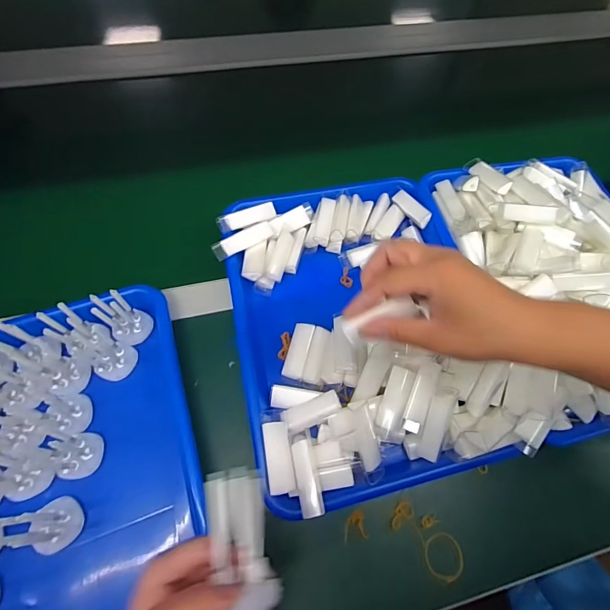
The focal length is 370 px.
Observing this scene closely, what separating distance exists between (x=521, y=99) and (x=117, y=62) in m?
1.700

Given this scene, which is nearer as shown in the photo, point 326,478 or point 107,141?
point 326,478

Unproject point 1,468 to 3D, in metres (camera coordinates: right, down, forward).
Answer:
(-0.250, 0.136, 0.329)

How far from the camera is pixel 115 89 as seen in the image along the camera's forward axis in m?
0.872

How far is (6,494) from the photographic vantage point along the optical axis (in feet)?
1.068

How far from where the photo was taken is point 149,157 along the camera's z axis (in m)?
0.978

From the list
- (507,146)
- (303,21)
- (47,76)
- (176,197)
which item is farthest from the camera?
(507,146)

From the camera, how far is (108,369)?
0.360m

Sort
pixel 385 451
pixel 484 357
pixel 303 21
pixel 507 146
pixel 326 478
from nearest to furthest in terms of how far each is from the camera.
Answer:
pixel 484 357
pixel 326 478
pixel 385 451
pixel 303 21
pixel 507 146

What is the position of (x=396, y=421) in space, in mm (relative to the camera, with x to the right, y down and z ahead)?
(81, 101, 314)

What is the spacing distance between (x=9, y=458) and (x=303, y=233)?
1.105 feet

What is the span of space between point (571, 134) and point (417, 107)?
30.29 inches

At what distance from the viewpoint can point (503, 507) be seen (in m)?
0.446

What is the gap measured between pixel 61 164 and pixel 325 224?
2.338ft

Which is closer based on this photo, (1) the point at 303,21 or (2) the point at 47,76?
(2) the point at 47,76

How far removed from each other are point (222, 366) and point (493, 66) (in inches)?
78.00

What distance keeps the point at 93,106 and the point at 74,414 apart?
0.800m

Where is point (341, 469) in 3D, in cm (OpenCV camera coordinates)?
(3.2, 13.7, 30.6)

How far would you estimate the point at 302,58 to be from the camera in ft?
4.144

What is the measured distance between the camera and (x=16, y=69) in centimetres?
72.2

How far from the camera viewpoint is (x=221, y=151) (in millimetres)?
1359

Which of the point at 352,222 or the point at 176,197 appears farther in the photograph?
the point at 176,197

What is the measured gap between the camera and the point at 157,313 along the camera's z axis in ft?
1.245
